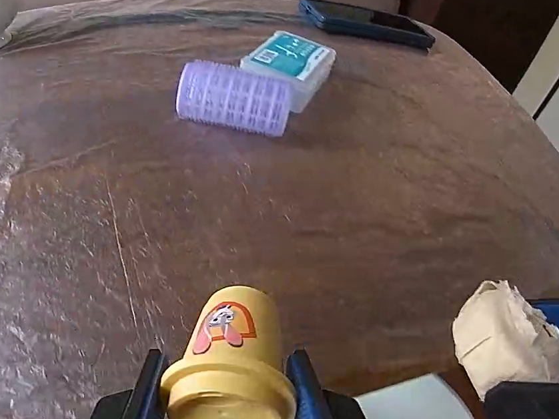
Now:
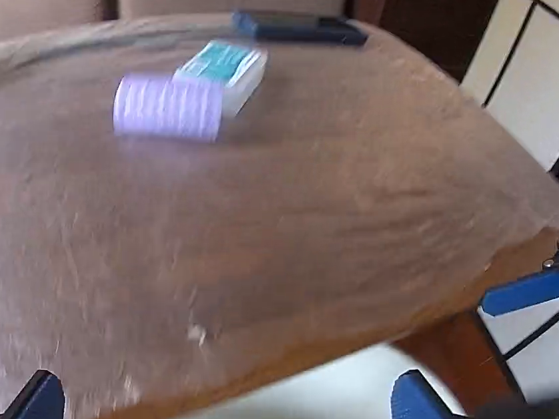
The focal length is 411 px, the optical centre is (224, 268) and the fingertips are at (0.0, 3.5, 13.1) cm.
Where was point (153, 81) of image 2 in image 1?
[220, 67]
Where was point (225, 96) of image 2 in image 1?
[295, 92]
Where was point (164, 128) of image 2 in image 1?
[228, 119]
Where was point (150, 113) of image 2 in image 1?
[215, 102]
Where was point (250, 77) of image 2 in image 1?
[319, 73]
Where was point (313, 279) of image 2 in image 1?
[368, 308]
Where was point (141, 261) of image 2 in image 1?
[197, 266]
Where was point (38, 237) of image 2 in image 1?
[87, 226]
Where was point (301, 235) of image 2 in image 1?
[363, 254]
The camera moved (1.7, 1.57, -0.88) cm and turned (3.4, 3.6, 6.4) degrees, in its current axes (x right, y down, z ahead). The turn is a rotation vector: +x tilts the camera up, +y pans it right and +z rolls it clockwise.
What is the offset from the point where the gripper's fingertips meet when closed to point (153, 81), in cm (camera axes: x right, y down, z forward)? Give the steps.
Match in image 1: (220, 67)
Lens distortion: too large to triangulate
Depth ≈ 24.8 cm
Right of the camera ≈ -4.7 cm
Down from the camera ≈ -12.3 cm
Offset = (right, down, depth) - fingertips = (-4.7, -12.3, 24.8) - (0.0, 3.5, 13.1) = (-4.7, -15.8, 11.7) cm
Would closing now pinch that exact spot? no
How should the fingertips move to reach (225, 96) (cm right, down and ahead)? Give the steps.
Match in image 1: (295, 92)
Lens distortion: too large to triangulate
Depth ≈ 25.2 cm
Right of the camera ≈ 0.1 cm
Down from the camera ≈ -11.2 cm
Offset = (right, down, depth) - fingertips = (0.1, -11.2, 25.2) - (0.0, 3.5, 13.1) = (0.1, -14.7, 12.1) cm
Would closing now pinch that exact spot? no
